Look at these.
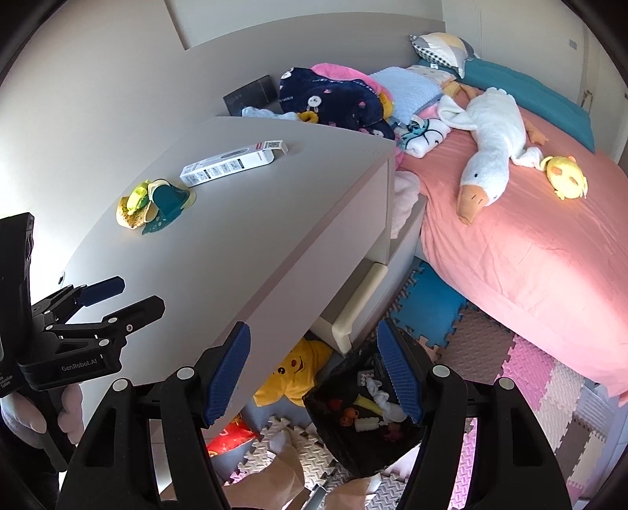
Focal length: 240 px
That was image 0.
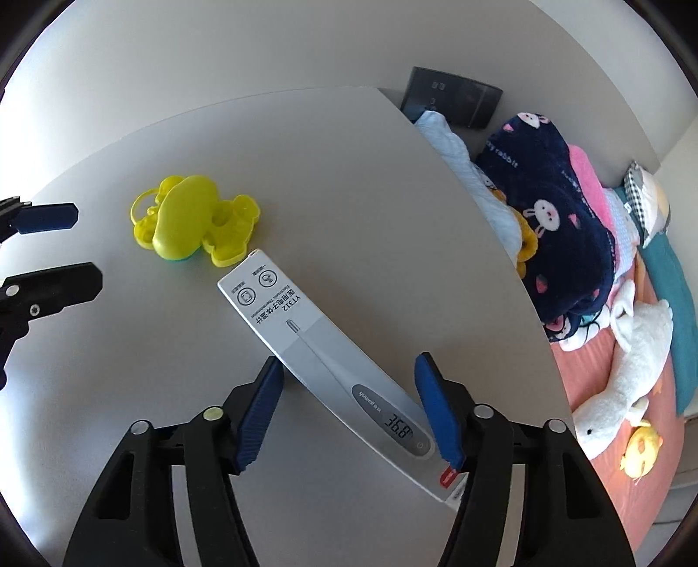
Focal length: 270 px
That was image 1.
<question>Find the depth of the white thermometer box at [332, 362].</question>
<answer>4.2 in</answer>
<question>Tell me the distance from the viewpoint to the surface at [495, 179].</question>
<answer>12.5 in</answer>
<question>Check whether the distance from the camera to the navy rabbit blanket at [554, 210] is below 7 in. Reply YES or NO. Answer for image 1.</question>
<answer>NO</answer>
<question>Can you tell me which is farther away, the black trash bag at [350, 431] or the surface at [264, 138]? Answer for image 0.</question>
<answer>the black trash bag at [350, 431]</answer>
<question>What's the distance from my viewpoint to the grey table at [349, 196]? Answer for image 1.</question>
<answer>6.8 in</answer>
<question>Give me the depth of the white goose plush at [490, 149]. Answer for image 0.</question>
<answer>20.5 in</answer>
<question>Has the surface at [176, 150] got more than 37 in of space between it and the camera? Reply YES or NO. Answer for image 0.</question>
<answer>NO</answer>
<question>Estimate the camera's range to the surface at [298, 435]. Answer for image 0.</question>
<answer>27.9 in</answer>
